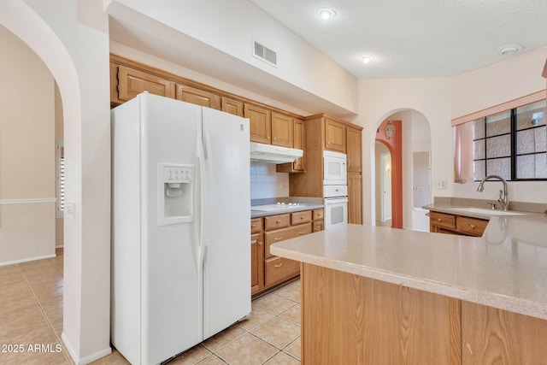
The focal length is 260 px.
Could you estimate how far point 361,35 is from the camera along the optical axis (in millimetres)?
2852

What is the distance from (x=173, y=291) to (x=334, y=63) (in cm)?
339

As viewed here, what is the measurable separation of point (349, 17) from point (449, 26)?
1.04m

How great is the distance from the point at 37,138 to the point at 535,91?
652cm

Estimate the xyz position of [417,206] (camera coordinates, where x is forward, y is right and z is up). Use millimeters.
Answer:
(5957, 3320, -552)

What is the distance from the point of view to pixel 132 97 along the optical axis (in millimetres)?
2002

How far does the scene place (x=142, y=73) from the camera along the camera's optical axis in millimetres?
2051

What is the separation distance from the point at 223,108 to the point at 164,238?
150cm

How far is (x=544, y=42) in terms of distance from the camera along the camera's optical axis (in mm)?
2662

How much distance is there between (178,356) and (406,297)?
5.24 ft

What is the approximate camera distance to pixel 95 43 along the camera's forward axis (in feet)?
5.59

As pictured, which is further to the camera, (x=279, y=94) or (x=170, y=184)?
(x=279, y=94)

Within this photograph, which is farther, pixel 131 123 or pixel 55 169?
pixel 55 169

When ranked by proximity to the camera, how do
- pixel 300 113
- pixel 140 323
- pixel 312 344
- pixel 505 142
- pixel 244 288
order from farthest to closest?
pixel 300 113
pixel 505 142
pixel 244 288
pixel 140 323
pixel 312 344

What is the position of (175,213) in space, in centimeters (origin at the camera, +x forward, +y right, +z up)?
(174, -66, -21)

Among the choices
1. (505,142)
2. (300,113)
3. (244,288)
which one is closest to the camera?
(244,288)

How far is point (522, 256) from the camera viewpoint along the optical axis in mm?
880

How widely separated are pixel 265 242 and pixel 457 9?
2817mm

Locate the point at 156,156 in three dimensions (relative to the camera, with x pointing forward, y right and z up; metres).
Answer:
(1.60, -0.72, 0.16)

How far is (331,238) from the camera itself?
1.19 m

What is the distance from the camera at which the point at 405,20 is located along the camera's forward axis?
2.57 m

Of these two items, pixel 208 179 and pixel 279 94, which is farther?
pixel 279 94

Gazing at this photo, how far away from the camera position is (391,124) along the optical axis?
20.6ft
